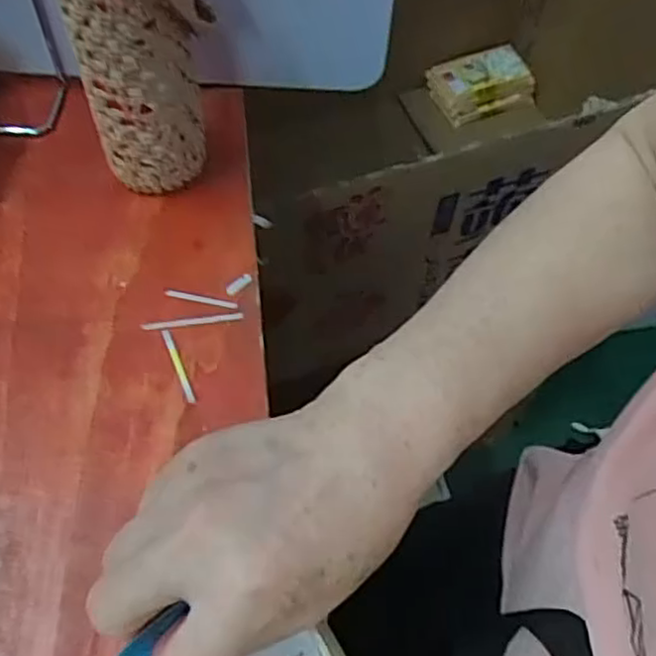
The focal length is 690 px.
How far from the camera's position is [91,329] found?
0.353 m

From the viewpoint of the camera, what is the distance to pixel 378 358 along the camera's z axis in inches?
11.26

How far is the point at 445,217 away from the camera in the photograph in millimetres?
636

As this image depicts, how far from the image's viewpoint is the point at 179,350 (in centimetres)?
35.0

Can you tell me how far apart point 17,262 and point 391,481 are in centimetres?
24.1

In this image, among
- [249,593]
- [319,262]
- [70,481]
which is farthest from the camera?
[319,262]

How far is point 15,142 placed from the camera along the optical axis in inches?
16.56

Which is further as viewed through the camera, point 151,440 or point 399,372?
point 151,440

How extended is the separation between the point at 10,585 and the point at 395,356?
0.187 meters

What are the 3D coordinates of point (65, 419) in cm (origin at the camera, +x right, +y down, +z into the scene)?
(-12.3, 4.3, 32.5)

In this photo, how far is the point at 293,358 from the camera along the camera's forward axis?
2.351ft

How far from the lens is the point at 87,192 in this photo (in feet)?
1.336

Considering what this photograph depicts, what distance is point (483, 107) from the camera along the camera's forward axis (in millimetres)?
1006

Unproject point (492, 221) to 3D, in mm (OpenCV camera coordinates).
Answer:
(160, -104, 676)

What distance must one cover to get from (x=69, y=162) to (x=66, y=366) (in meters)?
0.143

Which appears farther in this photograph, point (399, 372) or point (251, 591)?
point (399, 372)

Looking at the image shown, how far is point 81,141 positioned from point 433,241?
1.148 feet

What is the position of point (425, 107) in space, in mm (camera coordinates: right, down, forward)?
(143, -323, 1014)

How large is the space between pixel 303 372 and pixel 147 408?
41.1 cm

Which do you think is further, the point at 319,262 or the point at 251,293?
the point at 319,262

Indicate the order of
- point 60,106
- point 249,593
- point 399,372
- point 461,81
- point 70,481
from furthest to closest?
point 461,81 → point 60,106 → point 70,481 → point 399,372 → point 249,593

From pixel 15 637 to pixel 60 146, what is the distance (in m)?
0.278

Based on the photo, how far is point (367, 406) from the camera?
0.892 ft
